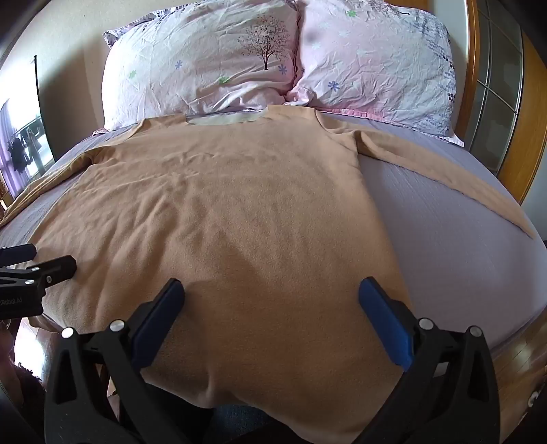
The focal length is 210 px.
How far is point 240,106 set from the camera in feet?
1.345

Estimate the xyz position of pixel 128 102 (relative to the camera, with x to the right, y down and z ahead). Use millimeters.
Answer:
(-360, -304, 366)

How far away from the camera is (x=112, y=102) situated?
0.371 m

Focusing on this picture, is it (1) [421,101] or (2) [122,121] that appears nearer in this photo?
(1) [421,101]

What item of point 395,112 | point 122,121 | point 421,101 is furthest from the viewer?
point 122,121

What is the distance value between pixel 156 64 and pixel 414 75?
1.792ft

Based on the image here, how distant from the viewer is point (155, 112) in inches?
15.60

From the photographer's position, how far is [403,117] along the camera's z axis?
1.217 feet

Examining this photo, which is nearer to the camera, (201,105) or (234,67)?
(234,67)

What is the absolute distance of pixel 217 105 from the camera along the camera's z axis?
403 mm

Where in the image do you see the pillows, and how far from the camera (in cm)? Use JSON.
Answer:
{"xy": [274, 58], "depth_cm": 34.1}

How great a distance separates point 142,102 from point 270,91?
30.7 cm

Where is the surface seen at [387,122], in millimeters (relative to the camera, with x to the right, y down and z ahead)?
(270, -239, 398)

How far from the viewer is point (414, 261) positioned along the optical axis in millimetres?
166

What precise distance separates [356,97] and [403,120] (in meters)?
0.131

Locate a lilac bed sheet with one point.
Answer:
(462, 239)

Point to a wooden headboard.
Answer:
(475, 68)

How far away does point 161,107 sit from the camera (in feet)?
1.268

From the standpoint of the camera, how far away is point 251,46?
31.2 cm

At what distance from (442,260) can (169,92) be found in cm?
55.8
